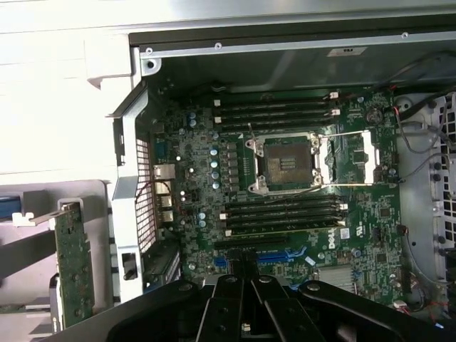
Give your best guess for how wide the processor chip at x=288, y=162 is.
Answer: Probably around 57 millimetres.
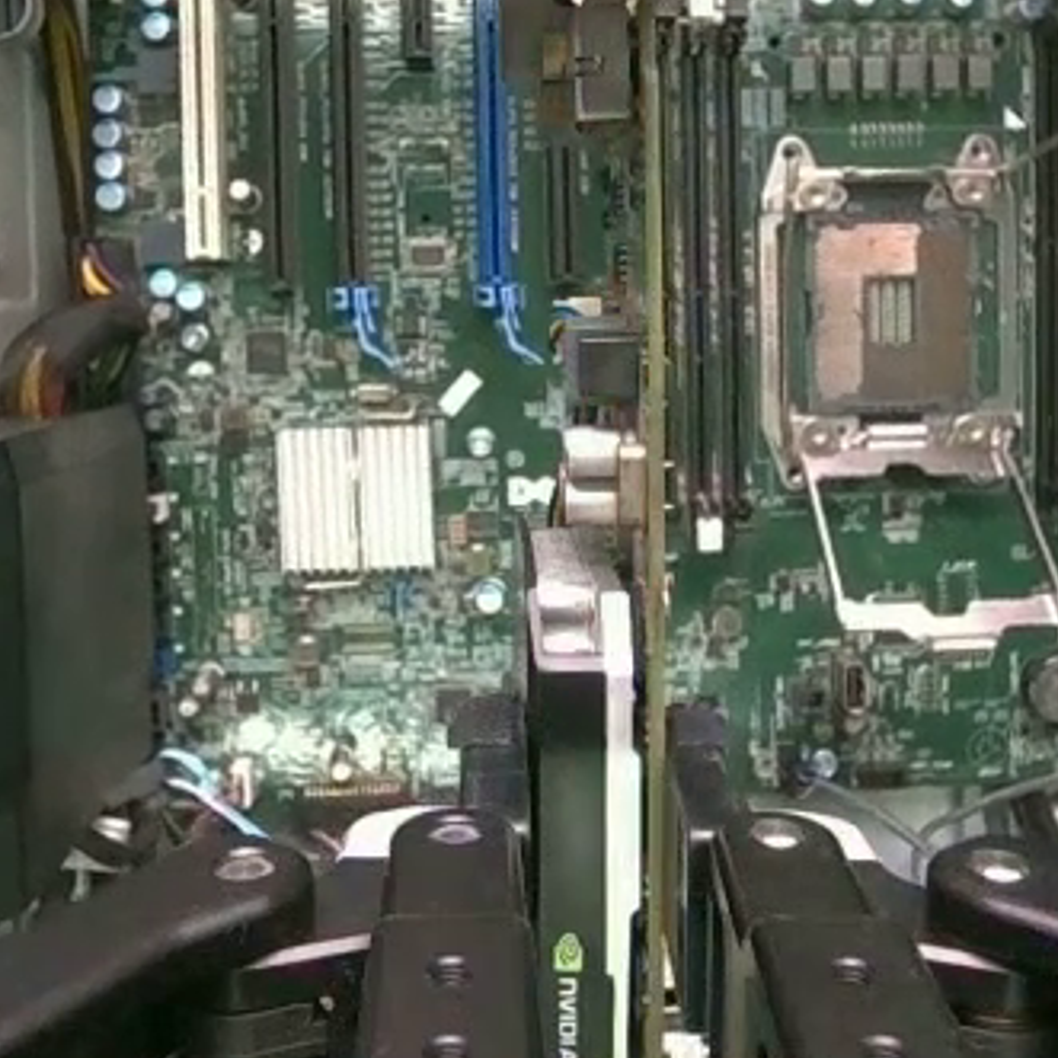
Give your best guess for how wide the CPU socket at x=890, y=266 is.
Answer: Probably around 77 millimetres.
